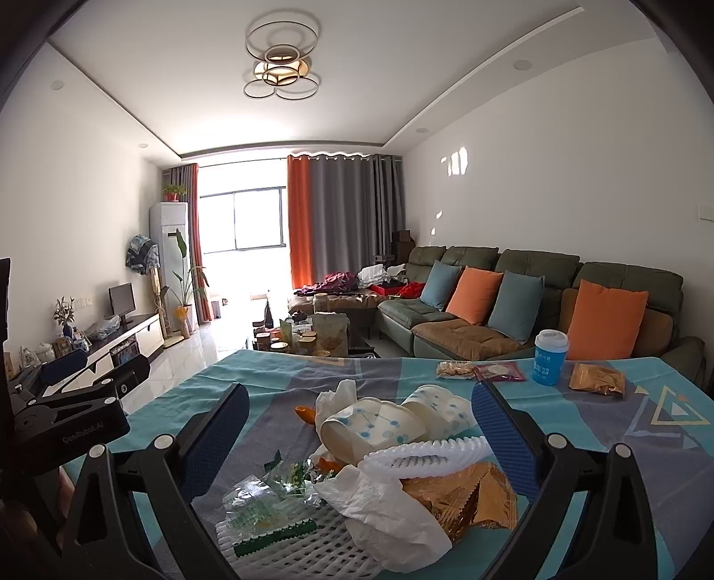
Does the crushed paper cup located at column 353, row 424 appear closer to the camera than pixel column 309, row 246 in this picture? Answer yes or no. yes
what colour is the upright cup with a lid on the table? the cup is blue with a white lid.
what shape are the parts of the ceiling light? round rings
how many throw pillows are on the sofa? there are four throw pillows on the sofa.
